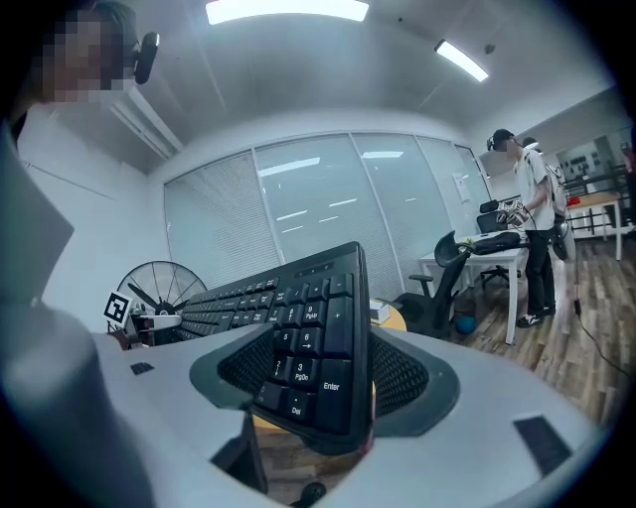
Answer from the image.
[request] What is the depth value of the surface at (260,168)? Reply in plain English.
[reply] Close to 0.941m.
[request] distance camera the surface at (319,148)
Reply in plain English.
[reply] 0.880m, roughly.
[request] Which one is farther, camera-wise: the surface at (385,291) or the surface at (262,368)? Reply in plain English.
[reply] I'd go with the surface at (385,291).
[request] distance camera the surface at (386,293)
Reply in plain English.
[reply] Around 0.948m.
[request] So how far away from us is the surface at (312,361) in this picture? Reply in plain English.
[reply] It's about 0.076m away.
